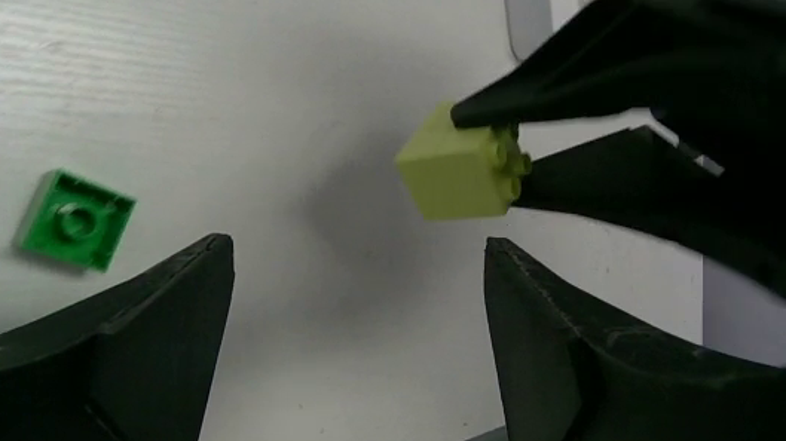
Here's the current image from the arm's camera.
To center on the yellow-green lego at pixel (458, 171), the arm must translate right.
The forward distance from the fingertips along the approach axis to the yellow-green lego at pixel (458, 171) is 6 centimeters.
